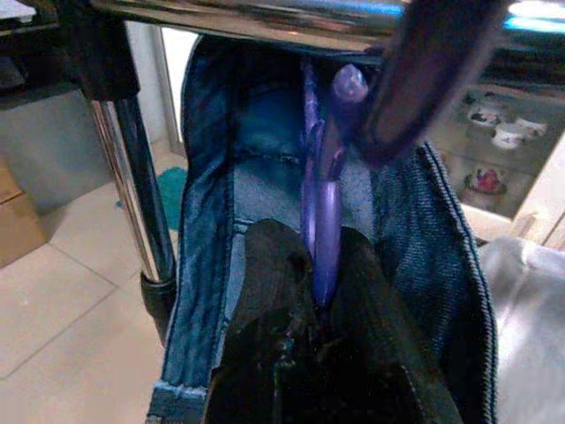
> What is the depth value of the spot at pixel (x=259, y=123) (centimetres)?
17.4 centimetres
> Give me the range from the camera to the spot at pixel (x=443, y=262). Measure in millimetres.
101 millimetres
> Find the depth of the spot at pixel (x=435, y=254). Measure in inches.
4.1 inches
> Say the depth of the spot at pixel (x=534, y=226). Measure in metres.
0.627 metres
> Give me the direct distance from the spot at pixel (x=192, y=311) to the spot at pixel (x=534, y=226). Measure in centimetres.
66.9 centimetres
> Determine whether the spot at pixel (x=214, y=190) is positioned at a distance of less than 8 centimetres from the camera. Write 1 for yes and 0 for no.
0
